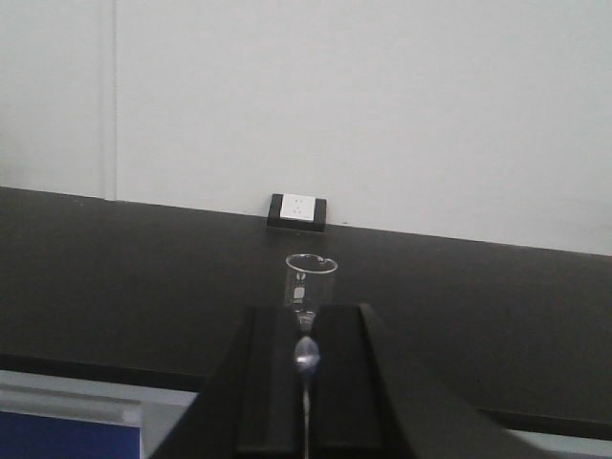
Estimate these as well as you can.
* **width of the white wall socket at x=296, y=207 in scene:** 0.3 ft
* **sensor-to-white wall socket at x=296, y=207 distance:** 4.0 ft
